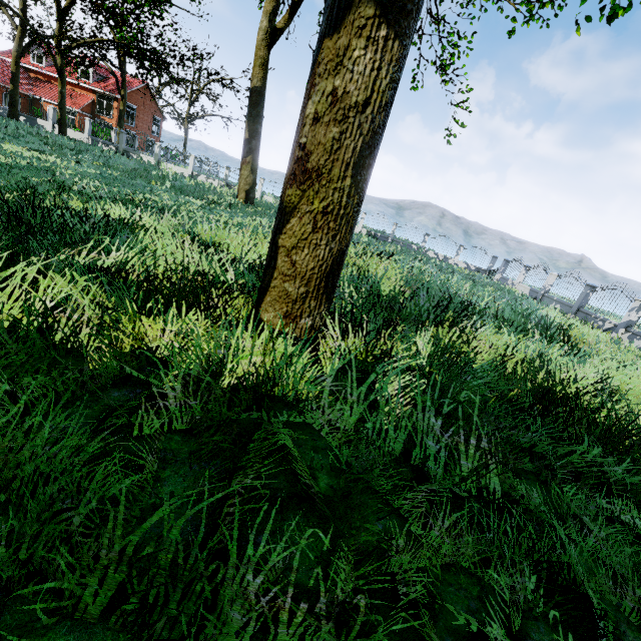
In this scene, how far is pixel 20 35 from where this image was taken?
25.7 metres

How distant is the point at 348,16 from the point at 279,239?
6.51 feet

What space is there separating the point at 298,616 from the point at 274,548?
0.40 m

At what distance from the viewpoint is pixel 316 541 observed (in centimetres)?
190

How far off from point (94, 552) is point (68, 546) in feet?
0.37

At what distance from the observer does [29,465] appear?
163 centimetres

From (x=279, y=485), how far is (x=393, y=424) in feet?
3.83

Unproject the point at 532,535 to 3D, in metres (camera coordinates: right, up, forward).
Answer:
(1.59, -1.61, 2.41)

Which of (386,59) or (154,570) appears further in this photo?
(386,59)

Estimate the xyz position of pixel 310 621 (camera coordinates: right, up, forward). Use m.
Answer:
(-0.04, -1.34, 1.42)

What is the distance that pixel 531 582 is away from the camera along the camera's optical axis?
1.92 meters

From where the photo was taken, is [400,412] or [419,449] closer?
[419,449]

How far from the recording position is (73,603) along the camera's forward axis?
133cm

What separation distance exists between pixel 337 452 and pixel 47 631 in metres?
1.72

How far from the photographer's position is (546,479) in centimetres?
314

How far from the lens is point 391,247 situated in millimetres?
21734

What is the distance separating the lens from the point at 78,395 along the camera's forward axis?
92.7 inches

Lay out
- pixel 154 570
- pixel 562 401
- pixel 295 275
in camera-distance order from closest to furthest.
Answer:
pixel 154 570
pixel 295 275
pixel 562 401

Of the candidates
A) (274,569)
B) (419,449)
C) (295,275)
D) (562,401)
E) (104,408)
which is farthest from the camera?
(562,401)

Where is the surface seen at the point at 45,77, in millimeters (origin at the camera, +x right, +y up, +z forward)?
(-33991, 30028, 39625)

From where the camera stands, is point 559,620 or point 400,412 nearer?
point 559,620

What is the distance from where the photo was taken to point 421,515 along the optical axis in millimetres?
2318

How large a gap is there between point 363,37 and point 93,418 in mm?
3643
